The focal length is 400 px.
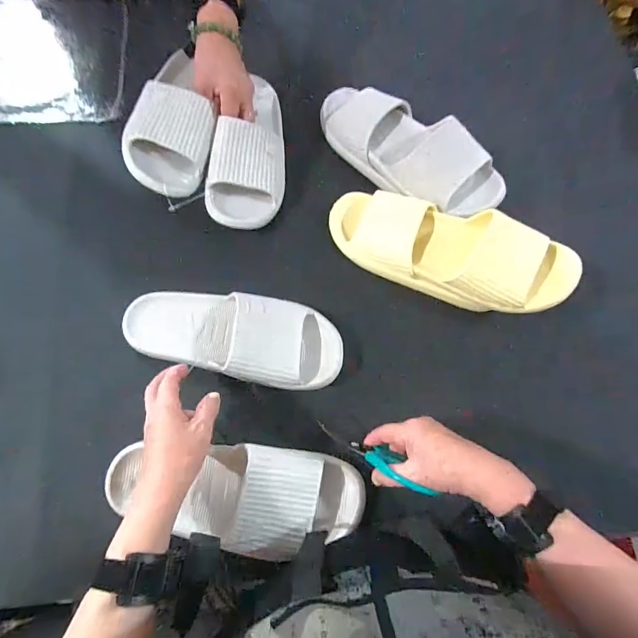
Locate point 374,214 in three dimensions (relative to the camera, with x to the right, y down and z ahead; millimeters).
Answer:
(80, -149, 577)

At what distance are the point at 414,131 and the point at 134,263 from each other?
20.01 inches

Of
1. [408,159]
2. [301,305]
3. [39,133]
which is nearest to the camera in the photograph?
[301,305]

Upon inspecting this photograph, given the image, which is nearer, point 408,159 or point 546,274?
point 546,274

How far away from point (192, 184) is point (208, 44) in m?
0.18

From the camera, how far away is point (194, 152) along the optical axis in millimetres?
555

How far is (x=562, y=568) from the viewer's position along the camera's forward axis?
32.2 centimetres

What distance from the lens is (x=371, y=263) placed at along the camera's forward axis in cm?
57.1

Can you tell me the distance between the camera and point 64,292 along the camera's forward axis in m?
0.64

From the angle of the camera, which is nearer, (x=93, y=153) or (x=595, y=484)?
(x=93, y=153)

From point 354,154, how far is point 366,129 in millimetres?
43

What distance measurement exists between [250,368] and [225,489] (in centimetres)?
14.3

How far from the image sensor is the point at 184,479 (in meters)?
0.37

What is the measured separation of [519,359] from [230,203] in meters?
0.79

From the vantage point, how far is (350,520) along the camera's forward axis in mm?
458

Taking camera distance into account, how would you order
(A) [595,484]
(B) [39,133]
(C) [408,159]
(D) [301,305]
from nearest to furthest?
1. (D) [301,305]
2. (C) [408,159]
3. (B) [39,133]
4. (A) [595,484]

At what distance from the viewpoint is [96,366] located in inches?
26.09

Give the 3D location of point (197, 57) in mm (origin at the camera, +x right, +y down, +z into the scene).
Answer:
(-161, -346, 536)

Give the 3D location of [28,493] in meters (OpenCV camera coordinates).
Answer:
(-0.408, 0.245, 0.569)

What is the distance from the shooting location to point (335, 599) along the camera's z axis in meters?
0.27

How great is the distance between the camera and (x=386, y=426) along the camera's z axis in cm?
43.9

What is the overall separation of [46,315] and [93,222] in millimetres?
175
